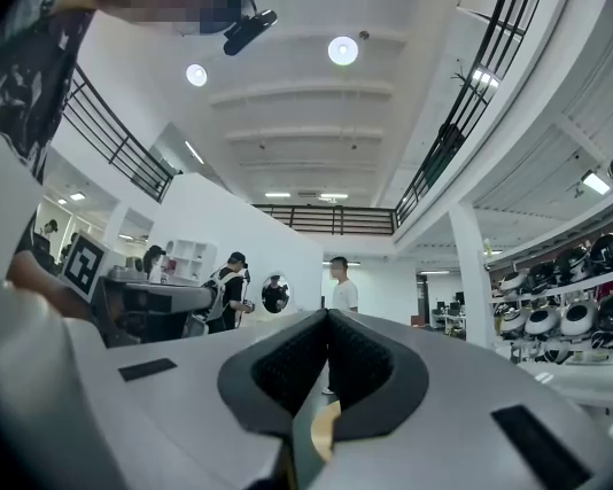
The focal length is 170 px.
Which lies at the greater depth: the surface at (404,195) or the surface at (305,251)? The surface at (404,195)
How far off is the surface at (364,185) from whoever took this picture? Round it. About 6.1 meters
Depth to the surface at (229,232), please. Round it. About 2.7 meters
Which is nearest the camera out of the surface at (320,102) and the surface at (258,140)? The surface at (320,102)
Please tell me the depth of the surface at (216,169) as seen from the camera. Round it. About 5.1 meters
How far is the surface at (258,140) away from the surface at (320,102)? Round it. About 2.3 meters
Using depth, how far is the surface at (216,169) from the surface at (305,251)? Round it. About 4.7 meters
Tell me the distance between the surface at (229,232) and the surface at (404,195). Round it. About 3.6 meters
